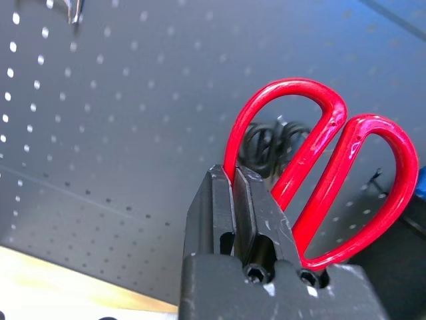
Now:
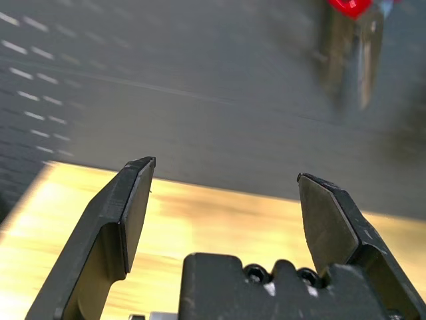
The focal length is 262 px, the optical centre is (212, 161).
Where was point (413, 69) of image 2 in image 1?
[320, 248]
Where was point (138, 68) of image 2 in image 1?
[119, 201]
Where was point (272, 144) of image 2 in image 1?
hidden
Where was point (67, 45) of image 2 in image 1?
[68, 174]
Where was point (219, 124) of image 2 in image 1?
[173, 252]
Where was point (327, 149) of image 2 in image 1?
hidden
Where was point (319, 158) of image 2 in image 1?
hidden
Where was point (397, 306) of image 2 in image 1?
on the gripper
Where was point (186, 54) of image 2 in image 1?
[158, 202]
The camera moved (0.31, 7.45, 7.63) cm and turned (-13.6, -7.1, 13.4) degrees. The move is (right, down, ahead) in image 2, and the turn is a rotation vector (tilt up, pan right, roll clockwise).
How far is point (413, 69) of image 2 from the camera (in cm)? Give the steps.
Same point in image 1: (320, 248)
Lens distortion: small
With the camera's turn undone = (320, 248) rotated by (13.6, 7.1, -13.4) degrees = (366, 155)
Disparity in y = 155 - 69 = 86 px
Pixels from centre = 155 - 161 = -6 px
Depth = (focal length × move down - pixels from centre × move ahead) / disparity = (262 × 7.45 - (-6) × 7.63) / 86 = (1951.9 - (-45.78)) / 86 = 1997.68 / 86 = 23.2 cm
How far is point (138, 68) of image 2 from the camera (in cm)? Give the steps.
Same point in image 1: (119, 201)
Lens distortion: small
With the camera's turn undone = (119, 201) rotated by (13.6, 7.1, -13.4) degrees = (159, 154)
Disparity in y = 154 - 68 = 86 px
Pixels from centre = 154 - 161 = -7 px
Depth = (focal length × move down - pixels from centre × move ahead) / disparity = (262 × 7.45 - (-7) × 7.63) / 86 = (1951.9 - (-53.41)) / 86 = 2005.31 / 86 = 23.3 cm
